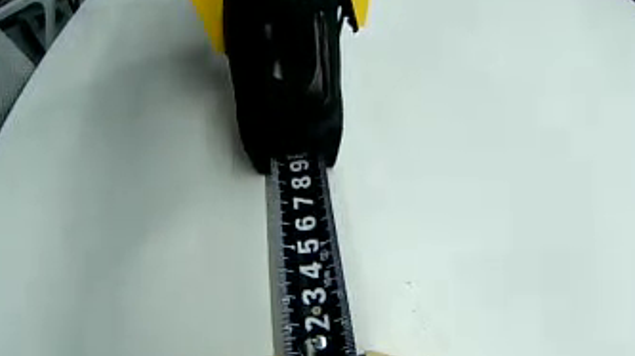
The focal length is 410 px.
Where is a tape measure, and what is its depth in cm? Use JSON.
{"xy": [309, 286], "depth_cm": 13.4}
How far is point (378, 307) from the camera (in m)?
0.14
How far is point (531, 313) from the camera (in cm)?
13.1
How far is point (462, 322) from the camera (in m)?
0.13
